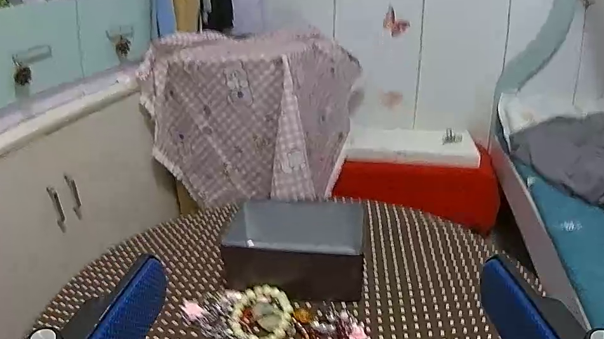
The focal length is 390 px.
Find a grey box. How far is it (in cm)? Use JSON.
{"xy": [306, 249], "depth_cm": 35.9}
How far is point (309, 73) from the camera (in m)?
1.254
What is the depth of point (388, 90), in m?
1.774
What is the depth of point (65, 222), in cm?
80.9
